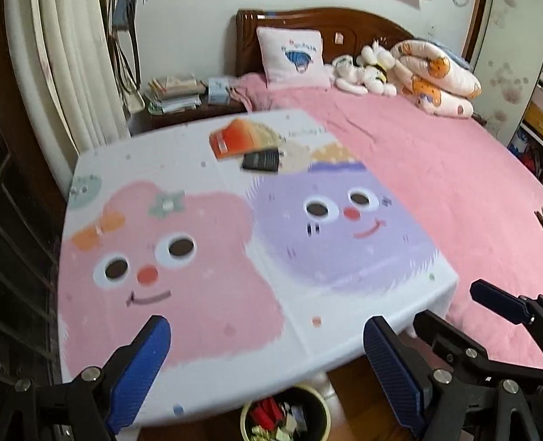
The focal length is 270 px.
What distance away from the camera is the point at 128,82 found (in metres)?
0.916

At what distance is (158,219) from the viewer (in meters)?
0.440

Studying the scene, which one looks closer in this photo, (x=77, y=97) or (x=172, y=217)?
(x=172, y=217)

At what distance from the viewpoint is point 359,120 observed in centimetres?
109.0

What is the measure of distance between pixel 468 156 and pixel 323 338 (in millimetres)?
1319

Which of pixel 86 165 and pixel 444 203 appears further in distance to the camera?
pixel 444 203

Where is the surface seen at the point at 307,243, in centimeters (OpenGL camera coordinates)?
(5.7, -3.6, -42.9)

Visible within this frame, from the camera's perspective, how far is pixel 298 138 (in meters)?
0.659

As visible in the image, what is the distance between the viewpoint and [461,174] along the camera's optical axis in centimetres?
93.8

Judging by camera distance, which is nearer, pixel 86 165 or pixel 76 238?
pixel 76 238

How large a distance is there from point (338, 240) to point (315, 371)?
0.214 meters

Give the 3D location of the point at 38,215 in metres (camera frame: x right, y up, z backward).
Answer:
(-0.765, 0.039, -0.646)

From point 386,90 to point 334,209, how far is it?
4.482 ft

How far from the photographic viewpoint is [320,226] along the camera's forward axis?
457mm

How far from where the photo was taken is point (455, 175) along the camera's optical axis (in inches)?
36.32

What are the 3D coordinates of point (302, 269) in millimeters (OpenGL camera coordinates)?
(46, -72, -394)

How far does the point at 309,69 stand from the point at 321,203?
107.2 centimetres

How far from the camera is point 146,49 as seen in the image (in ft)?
3.629

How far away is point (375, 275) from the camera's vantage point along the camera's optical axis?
397 millimetres

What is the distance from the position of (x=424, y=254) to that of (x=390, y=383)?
427 millimetres

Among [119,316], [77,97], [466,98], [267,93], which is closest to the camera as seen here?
[119,316]

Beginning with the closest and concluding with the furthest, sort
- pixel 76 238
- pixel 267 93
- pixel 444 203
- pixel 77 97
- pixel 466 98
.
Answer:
pixel 76 238 → pixel 77 97 → pixel 444 203 → pixel 267 93 → pixel 466 98

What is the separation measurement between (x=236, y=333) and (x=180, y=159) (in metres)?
0.404
